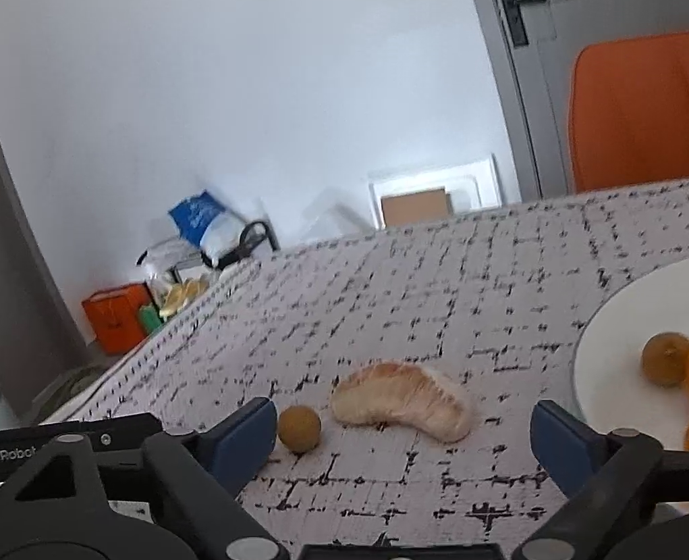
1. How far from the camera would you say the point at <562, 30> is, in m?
Roughly 1.376 metres
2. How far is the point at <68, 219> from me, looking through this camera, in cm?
Roughly 243.8 centimetres
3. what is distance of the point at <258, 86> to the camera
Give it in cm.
Roughly 182.6 centimetres
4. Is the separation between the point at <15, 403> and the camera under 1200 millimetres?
Nope
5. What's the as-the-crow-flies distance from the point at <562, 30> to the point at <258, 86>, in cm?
Roughly 112.3 centimetres
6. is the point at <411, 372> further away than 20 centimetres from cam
Yep
